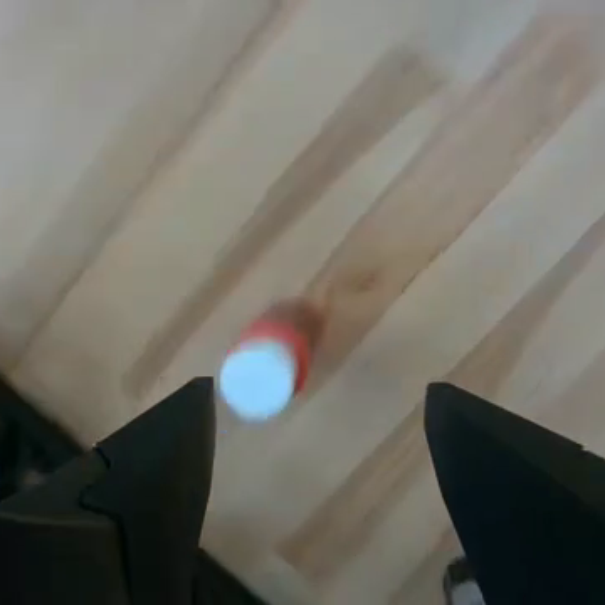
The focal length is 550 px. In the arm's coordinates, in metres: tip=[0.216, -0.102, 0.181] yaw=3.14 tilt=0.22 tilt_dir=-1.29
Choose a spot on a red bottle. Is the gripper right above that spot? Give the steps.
Red bottle: pixel (268, 365)
Where the gripper would land: (314, 298)
Error right in the picture: about -0.017 m
Error up in the picture: about -0.013 m
Picture right, in the arm's axes = (cos(yaw), sin(yaw)) = (cos(3.14), sin(3.14)) = (-1.000, 0.002)
Picture up, in the arm's axes = (-sin(yaw), cos(yaw)) = (-0.002, -1.000)
Move = error right * picture right + error up * picture up = -0.017 * (-1.000, 0.002) + (-0.013) * (-0.002, -1.000) = (0.017, 0.013) m
Goal = tip + move = (0.216, -0.102) + (0.017, 0.013) = (0.233, -0.089) m
Length of the move = sqrt(0.017^2 + 0.013^2) = 0.021 m
Lined up (within 0.02 m)? 0.021 >= 0.02, so no
